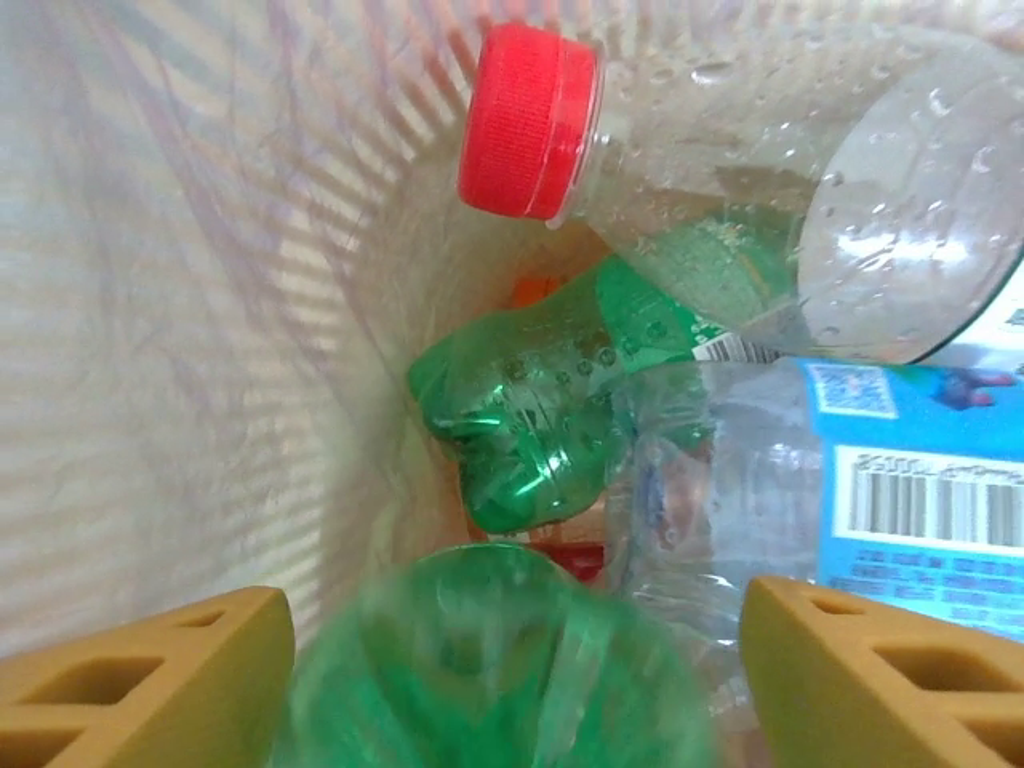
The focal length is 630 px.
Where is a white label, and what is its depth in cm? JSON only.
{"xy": [930, 500], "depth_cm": 10.8}
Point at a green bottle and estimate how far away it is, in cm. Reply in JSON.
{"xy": [509, 391], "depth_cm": 15.5}
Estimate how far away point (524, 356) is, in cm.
15.6
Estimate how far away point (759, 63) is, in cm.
10.5
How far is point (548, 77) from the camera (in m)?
0.099
